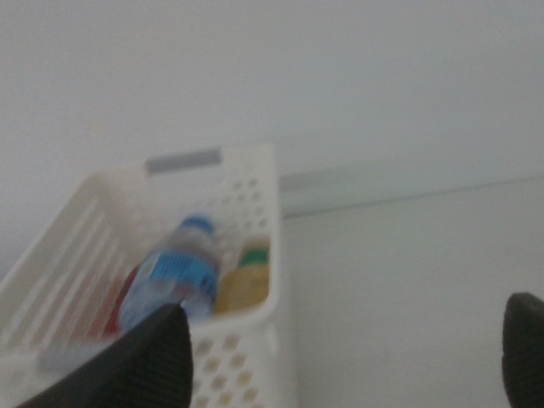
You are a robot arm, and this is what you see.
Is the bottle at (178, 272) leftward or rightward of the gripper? left
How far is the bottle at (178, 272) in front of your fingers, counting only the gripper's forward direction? 10.0 in
